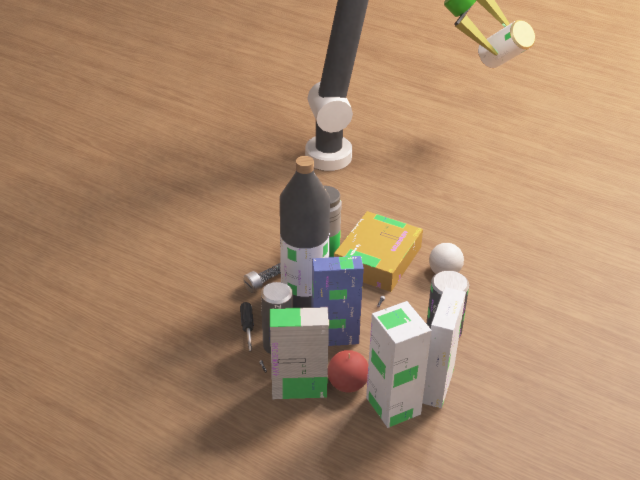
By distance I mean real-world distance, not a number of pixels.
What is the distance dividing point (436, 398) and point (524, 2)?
1583mm

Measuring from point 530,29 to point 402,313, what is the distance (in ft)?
2.777

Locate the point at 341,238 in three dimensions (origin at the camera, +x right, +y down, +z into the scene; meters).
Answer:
(0.044, -0.003, 1.898)

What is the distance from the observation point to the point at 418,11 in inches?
105.73

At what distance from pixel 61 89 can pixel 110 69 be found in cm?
14.6

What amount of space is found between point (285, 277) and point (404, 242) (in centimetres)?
26.3

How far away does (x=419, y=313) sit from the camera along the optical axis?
1.734 metres

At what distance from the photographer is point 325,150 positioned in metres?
2.065

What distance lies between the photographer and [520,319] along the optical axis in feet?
5.659

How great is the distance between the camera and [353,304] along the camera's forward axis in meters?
1.606

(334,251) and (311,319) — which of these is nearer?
(311,319)

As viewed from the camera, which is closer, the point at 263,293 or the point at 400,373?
the point at 400,373

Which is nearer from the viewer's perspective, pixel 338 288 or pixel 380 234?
pixel 338 288

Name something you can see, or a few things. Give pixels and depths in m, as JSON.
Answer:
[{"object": "screwdriver", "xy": [247, 321], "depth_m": 1.682}, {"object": "box", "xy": [397, 363], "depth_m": 1.432}]

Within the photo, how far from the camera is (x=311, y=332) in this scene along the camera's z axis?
57.96 inches

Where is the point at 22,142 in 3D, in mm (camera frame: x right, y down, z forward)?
(-685, -225, 2148)

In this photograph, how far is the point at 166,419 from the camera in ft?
5.036

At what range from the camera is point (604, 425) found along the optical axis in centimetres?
153.7
